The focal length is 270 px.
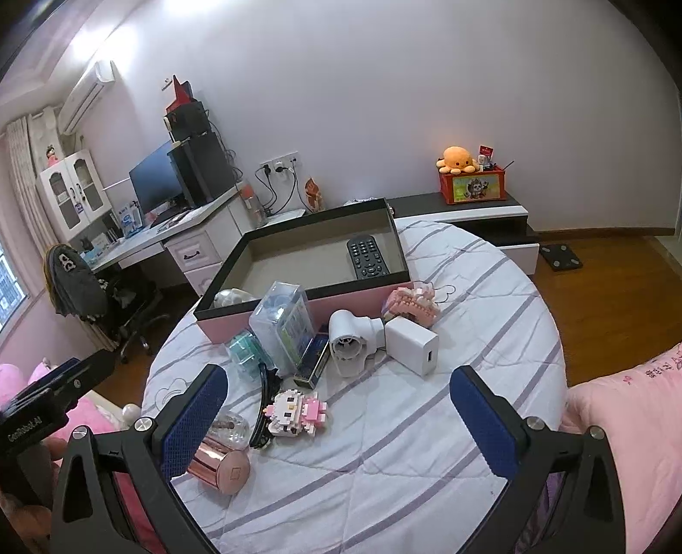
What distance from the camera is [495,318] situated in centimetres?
24.4

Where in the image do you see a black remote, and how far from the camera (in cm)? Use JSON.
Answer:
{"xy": [366, 257], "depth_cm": 37.3}

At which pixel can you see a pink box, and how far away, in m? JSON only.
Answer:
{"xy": [363, 299], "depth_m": 0.279}

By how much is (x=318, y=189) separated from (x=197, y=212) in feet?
2.14

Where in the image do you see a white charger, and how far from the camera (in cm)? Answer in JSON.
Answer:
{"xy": [413, 344], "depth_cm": 21.6}

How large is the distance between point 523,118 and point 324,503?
1679 millimetres

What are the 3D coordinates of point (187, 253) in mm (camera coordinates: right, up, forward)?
(-763, 126, 1168)

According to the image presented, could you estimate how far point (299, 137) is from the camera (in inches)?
50.80

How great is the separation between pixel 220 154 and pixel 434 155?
116.1 cm

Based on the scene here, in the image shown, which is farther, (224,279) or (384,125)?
(384,125)

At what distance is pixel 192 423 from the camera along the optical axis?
0.07m

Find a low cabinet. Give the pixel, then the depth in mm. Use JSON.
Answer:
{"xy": [471, 213], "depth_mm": 1075}

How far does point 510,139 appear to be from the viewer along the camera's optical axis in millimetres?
1093

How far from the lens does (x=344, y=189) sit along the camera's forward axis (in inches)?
56.76

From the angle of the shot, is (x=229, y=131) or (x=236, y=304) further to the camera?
(x=229, y=131)

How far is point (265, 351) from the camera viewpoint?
0.848 ft

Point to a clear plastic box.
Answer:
[283, 325]

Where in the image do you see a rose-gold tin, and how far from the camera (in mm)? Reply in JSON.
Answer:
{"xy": [220, 465], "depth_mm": 149}

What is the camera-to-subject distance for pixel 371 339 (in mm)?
242

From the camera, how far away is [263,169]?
1410 mm

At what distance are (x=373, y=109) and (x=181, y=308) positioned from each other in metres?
1.96

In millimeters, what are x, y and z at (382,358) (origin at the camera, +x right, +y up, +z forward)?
(41, -79, 251)

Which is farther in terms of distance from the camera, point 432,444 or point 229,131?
point 229,131
